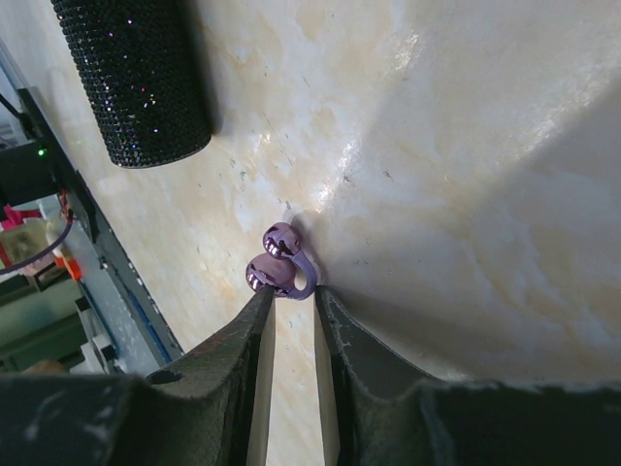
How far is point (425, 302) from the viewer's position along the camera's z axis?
11.3 cm

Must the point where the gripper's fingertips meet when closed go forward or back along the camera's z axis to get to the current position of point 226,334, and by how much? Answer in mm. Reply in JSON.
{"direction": "back", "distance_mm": 52}

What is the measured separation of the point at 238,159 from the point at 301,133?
4.4cm

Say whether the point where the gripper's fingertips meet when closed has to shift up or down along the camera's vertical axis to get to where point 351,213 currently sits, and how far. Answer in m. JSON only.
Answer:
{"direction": "up", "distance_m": 0.027}

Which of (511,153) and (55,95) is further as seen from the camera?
(55,95)

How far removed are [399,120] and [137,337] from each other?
0.522 meters

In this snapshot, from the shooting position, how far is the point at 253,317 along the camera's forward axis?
10.8 centimetres

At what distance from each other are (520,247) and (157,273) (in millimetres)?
305

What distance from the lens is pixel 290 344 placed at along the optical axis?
0.190m

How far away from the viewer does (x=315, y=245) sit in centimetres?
14.3

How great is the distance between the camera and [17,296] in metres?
4.457

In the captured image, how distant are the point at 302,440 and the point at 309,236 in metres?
0.141

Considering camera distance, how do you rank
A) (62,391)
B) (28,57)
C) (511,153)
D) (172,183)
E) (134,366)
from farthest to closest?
(134,366)
(28,57)
(172,183)
(511,153)
(62,391)

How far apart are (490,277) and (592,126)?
3.8 centimetres

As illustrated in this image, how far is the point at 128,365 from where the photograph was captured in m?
0.741

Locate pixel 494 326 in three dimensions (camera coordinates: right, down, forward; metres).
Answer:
(0.043, 0.022, 0.098)

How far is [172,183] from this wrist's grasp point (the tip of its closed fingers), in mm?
117

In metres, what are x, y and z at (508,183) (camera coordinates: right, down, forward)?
(0.039, -0.010, 0.082)

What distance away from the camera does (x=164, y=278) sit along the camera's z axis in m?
0.325

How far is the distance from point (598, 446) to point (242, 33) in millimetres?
132

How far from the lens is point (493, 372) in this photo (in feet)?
0.339

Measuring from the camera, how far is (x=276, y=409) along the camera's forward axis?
9.44 inches

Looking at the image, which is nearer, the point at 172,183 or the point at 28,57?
the point at 172,183

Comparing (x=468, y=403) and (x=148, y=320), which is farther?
(x=148, y=320)

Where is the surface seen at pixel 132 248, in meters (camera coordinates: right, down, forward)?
(-0.161, 0.014, 0.377)

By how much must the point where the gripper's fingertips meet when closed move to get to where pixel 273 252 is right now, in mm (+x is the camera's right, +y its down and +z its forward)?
(-8, -15, -2)

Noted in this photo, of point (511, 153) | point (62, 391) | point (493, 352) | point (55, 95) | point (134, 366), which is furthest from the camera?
point (134, 366)
